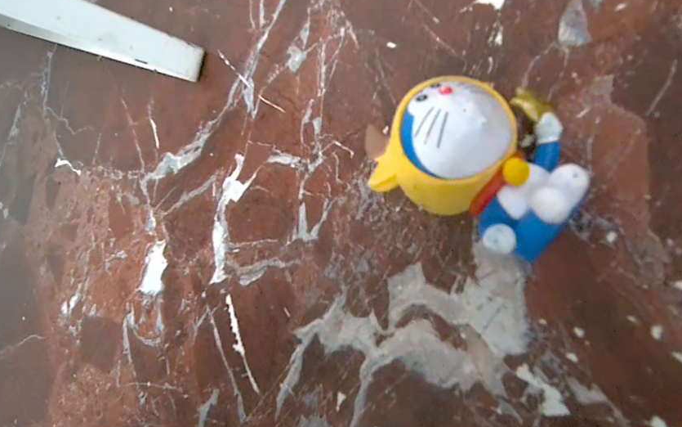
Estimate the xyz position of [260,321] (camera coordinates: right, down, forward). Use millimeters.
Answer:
(-25, 32, 177)

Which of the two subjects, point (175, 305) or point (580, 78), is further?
point (175, 305)

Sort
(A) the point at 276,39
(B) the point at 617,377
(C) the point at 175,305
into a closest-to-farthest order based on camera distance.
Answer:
(B) the point at 617,377 → (A) the point at 276,39 → (C) the point at 175,305

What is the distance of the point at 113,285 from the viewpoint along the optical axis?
9.18 inches

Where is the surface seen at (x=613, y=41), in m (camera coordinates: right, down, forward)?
(0.060, -0.035, 0.117)

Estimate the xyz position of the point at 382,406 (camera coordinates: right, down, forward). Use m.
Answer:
(0.011, 0.047, 0.146)

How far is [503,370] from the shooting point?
12.6 cm

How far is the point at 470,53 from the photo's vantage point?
0.138m

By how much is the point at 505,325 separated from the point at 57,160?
0.241 m

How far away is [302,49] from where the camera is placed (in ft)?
0.580

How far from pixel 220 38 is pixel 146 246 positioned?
0.082 meters

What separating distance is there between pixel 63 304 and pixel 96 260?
0.107 feet

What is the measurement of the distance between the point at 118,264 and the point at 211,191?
0.063m

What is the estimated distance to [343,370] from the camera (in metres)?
0.155

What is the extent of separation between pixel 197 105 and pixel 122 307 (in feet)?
0.274

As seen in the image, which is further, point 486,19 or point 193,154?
point 193,154

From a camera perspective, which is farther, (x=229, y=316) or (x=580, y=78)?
(x=229, y=316)

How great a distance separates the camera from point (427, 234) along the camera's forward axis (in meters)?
0.142

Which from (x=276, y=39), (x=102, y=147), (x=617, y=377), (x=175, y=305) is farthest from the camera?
(x=102, y=147)

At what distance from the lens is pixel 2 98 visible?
332 mm

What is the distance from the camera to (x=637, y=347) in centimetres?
11.0

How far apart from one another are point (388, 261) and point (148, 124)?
0.132 metres

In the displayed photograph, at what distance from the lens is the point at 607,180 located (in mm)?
116
